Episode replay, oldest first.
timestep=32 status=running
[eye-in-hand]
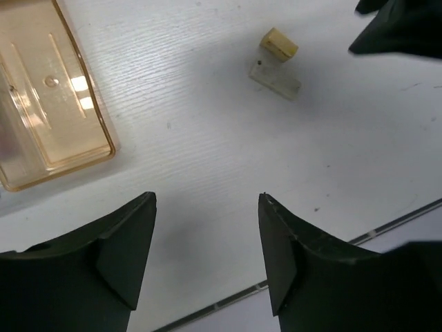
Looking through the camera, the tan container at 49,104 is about 244mm away.
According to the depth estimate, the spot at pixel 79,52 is 244mm from the camera.
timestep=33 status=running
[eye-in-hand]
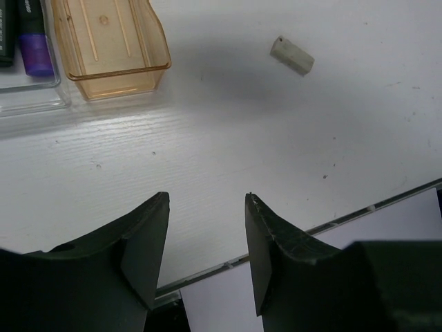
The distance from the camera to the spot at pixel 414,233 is 388mm.
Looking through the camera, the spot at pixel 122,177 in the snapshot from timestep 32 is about 266mm away.
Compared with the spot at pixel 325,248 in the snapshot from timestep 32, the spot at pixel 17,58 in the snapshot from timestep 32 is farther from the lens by 160mm.
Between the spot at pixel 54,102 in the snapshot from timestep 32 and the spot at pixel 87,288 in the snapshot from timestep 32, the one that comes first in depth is the spot at pixel 87,288 in the snapshot from timestep 32.
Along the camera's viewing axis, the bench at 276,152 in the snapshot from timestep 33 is 323mm out.
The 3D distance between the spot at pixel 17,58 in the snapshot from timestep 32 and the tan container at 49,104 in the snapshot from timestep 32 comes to 45mm.
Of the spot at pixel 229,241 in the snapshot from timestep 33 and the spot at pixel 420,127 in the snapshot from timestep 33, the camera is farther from the spot at pixel 420,127 in the snapshot from timestep 33.
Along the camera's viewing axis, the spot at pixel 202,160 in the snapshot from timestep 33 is 294mm out.
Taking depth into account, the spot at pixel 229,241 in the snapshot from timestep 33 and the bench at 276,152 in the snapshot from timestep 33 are 117mm apart.
